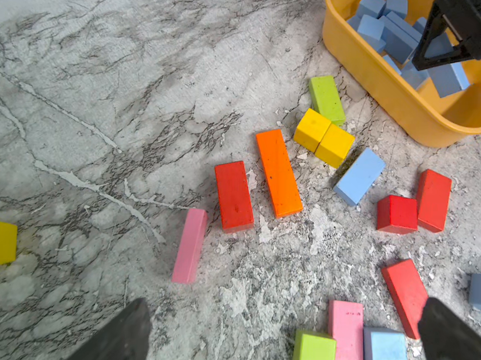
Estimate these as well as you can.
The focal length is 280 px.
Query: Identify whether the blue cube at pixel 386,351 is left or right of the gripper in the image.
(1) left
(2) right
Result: 2
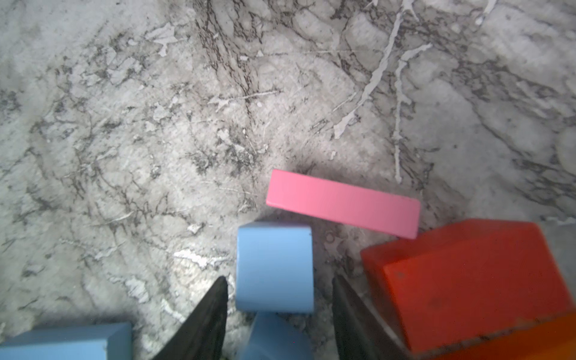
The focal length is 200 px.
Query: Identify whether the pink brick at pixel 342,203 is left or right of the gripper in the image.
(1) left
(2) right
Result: 2
